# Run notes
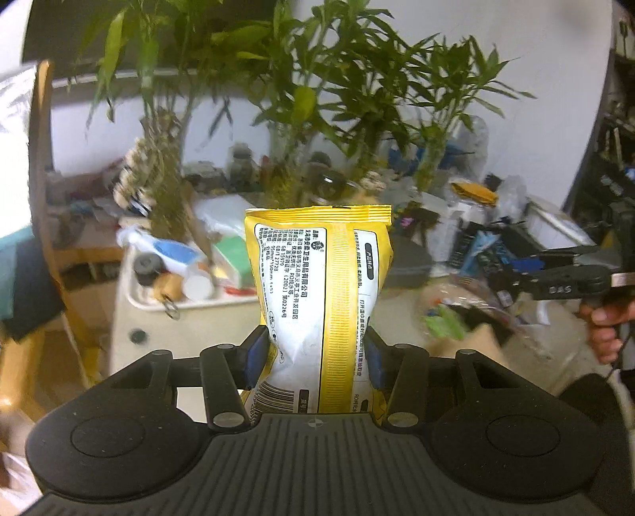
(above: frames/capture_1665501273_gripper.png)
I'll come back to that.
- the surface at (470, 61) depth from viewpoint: 59.1 cm
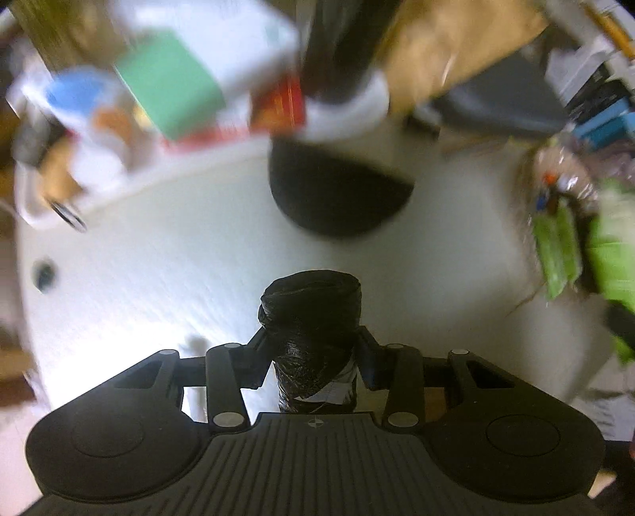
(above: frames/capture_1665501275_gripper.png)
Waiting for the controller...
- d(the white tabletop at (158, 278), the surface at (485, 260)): 33.1 cm
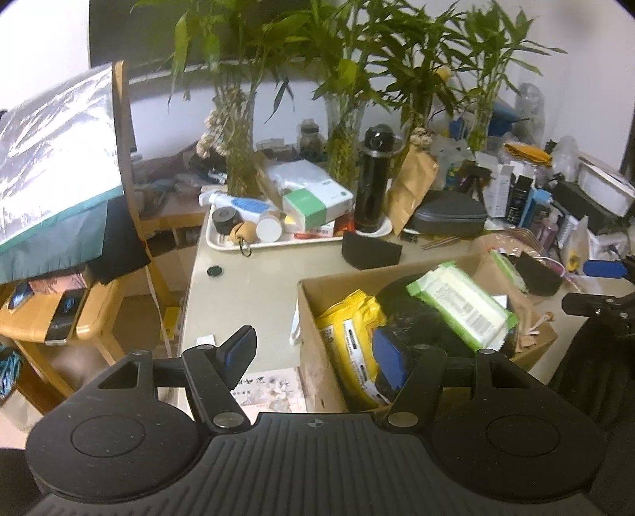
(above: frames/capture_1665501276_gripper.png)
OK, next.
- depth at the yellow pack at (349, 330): 27.8 cm
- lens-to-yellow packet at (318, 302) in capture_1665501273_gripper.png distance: 13.0 cm
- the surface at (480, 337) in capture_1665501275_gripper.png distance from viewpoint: 27.3 cm
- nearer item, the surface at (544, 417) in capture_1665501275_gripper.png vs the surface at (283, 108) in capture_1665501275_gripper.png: The surface at (544, 417) in capture_1665501275_gripper.png
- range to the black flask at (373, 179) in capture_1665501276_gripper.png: 60.7 cm
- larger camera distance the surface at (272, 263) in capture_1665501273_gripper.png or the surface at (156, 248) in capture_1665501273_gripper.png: The surface at (156, 248) in capture_1665501273_gripper.png
